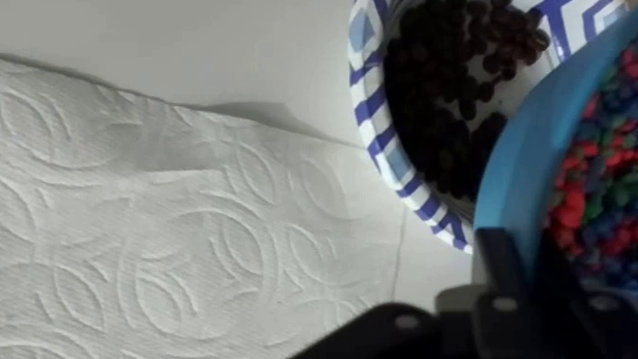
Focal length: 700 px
Query: Which has the larger distance to the camera, the spot at (583, 213) or the paper towel at (84, 287)?
Result: That would be the paper towel at (84, 287).
Query: I want to know how far the spot at (68, 24) is from the camera. Report lengths in metres.
Result: Roughly 0.245 m from the viewpoint.
Query: Roughly how much farther back than the spot at (66, 331) is the spot at (338, 171) (metres)?
Result: It's 0.043 m deeper.
Query: quick check: the spot at (272, 149) or the spot at (373, 314) closer to cam?
Result: That's the spot at (373, 314).
